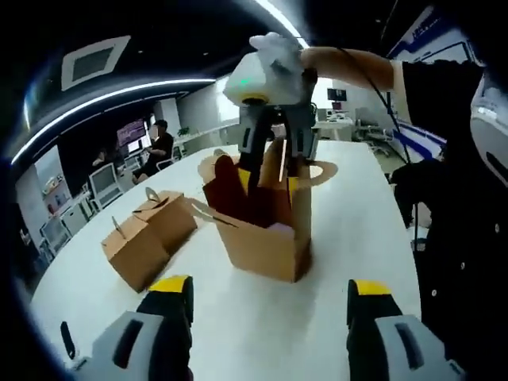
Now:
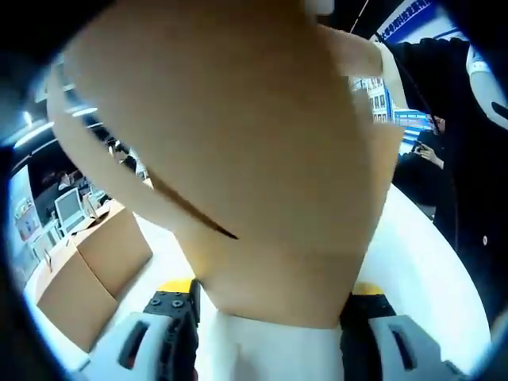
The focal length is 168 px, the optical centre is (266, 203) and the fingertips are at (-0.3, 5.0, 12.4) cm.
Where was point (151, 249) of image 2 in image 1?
[196, 223]
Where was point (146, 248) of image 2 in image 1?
[192, 222]
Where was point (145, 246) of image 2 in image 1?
[192, 220]
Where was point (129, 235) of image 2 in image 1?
[182, 213]
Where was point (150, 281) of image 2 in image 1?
[193, 244]
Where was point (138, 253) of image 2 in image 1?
[187, 225]
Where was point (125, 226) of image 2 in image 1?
[180, 208]
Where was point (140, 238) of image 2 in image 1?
[189, 215]
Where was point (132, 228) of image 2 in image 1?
[184, 209]
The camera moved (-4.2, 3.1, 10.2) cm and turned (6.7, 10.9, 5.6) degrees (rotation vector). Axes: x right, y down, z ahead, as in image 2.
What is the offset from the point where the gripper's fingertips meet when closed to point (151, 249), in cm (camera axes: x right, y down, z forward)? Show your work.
Same point in image 1: (196, 223)
Lens distortion: too large to triangulate
Depth by eye ≈ 19.2 cm
Right of the camera ≈ -16.4 cm
Down from the camera ≈ 6.5 cm
Offset = (right, down, depth) − fingertips = (-16.4, 6.5, 19.2) − (-0.3, 5.0, 12.4) = (-16.1, 1.5, 6.8) cm
Between the fingers? no
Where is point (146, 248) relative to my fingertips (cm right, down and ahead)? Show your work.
Same point in image 1: (192, 222)
Lens distortion: too large to triangulate
Depth by eye ≈ 18.4 cm
Right of the camera ≈ -16.7 cm
Down from the camera ≈ 6.2 cm
Offset = (right, down, depth) − fingertips = (-16.7, 6.2, 18.4) − (-0.3, 5.0, 12.4) = (-16.4, 1.2, 6.0) cm
Between the fingers? no
